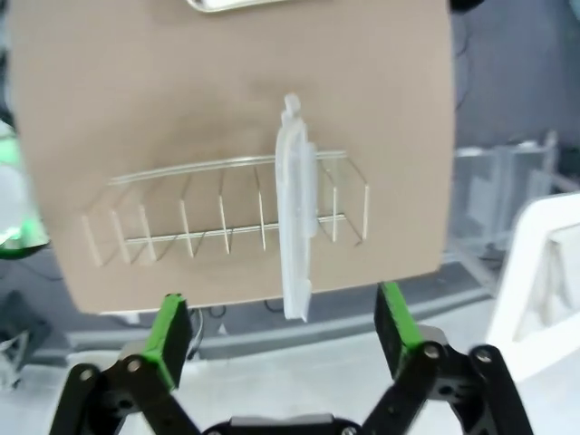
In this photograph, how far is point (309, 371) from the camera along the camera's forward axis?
150.9 centimetres

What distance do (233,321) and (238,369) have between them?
0.25 m

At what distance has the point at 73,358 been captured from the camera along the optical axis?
152.1cm

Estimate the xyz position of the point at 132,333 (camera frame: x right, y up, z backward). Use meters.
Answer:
(-0.847, -0.589, -1.582)

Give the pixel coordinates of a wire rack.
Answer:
[181, 217]

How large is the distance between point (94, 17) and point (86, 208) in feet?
0.83

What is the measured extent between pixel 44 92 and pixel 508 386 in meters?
0.50

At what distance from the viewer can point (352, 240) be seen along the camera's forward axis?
0.46 m

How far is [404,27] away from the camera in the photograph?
1.129 ft

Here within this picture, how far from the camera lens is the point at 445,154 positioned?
0.42 meters

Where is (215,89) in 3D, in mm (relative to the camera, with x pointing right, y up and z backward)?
(-86, 156, -355)

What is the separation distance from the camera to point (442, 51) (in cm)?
36.0

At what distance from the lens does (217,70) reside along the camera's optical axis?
13.64 inches

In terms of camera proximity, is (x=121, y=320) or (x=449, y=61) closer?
(x=449, y=61)

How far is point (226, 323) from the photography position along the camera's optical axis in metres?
1.65

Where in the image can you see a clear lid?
(294, 208)

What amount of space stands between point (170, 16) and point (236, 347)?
5.347 ft

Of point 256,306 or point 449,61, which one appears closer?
point 449,61

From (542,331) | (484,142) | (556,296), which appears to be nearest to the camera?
(556,296)
